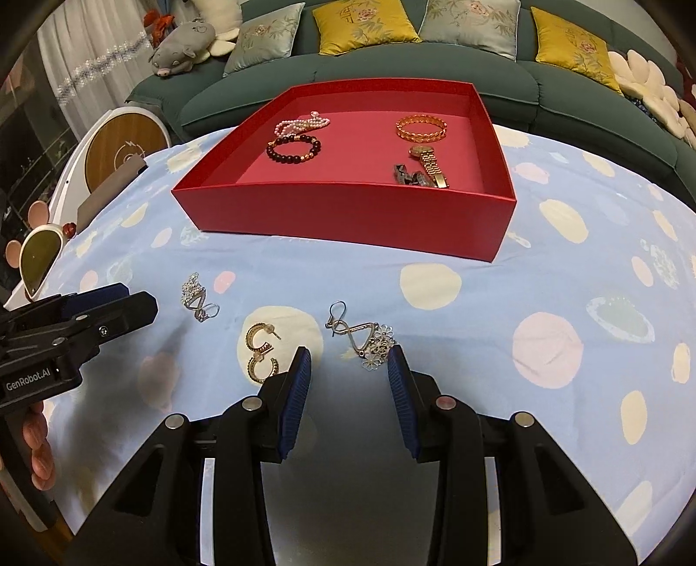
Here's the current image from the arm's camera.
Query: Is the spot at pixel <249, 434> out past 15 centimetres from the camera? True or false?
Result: False
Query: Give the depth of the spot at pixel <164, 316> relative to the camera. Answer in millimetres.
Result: 168 millimetres
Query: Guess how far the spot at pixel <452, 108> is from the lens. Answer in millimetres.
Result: 261 millimetres
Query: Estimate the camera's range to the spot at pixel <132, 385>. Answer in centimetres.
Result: 13.7 centimetres
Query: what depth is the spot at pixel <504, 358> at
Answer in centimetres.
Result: 11.5 centimetres
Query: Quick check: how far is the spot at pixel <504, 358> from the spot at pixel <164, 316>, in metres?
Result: 0.226 metres
